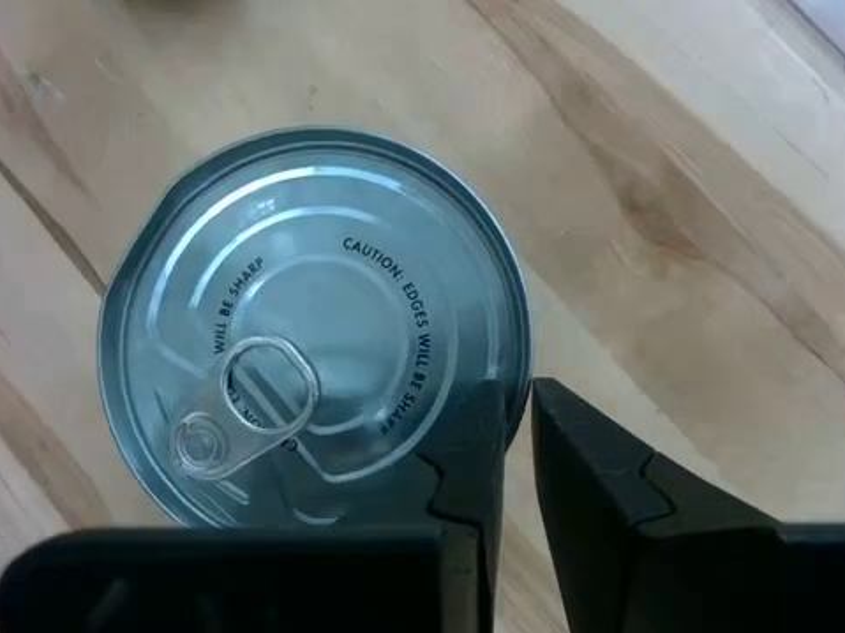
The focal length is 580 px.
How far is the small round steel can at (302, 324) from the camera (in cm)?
12.5
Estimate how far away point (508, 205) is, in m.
0.144
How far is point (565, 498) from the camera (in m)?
0.082
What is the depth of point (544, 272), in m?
0.142
